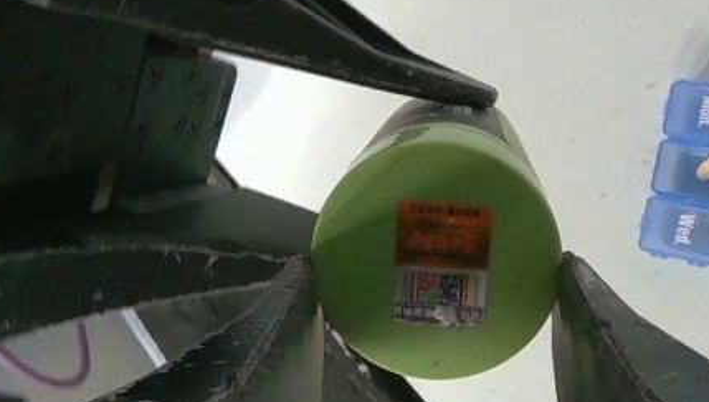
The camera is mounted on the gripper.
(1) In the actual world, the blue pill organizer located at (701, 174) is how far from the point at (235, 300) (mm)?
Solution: 312 millimetres
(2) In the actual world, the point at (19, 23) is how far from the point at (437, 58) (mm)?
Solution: 309 millimetres
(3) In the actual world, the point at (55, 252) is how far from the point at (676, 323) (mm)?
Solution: 290 millimetres
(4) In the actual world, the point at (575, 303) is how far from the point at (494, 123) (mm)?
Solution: 81 millimetres
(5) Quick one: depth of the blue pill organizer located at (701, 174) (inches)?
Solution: 12.5 inches
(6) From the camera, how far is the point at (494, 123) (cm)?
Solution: 18.6 centimetres
